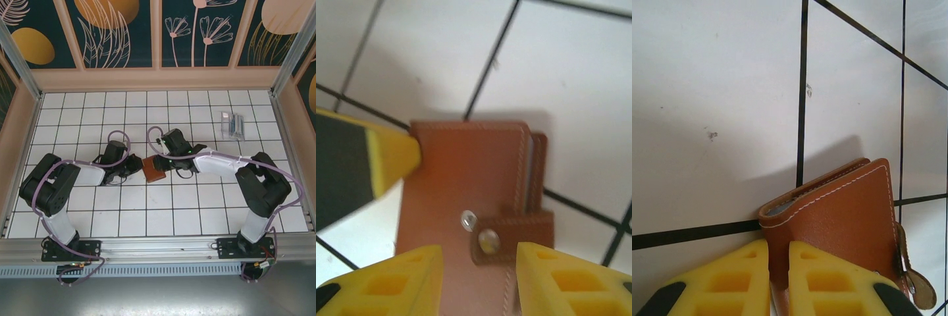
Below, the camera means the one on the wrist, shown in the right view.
Report the distance the card holder seen at x=846, y=215 lies ahead of the fingertips along the gripper's heading.
=> approximately 16 mm
What move in the plane at right angles to the fingers makes the tool tip face the card holder seen at x=846, y=215 head-on?
=> 27 mm to the right / 5 mm up
